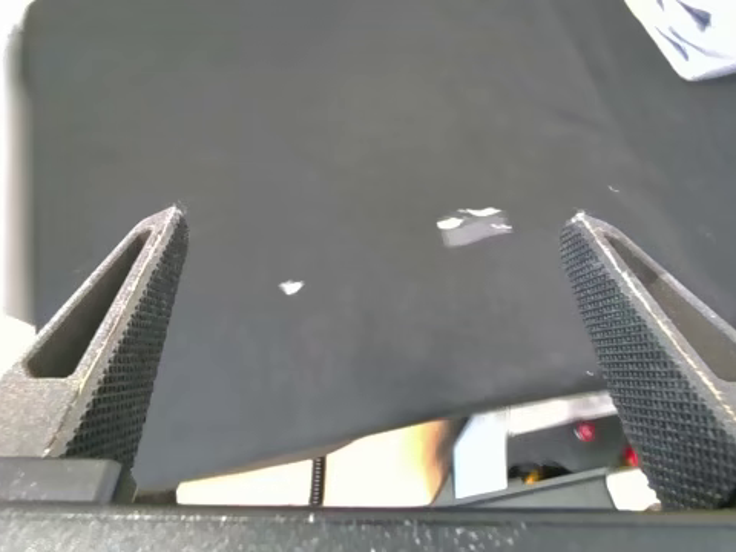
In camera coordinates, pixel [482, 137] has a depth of 50.4 cm.
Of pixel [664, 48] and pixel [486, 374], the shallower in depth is pixel [486, 374].
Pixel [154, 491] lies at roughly 39.3 cm from the camera.
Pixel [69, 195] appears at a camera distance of 50.4 cm.
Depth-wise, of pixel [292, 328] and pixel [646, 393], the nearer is pixel [646, 393].
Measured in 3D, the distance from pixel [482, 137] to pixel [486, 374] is 23.7 cm.
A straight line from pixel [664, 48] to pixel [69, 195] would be 63.7 cm long.
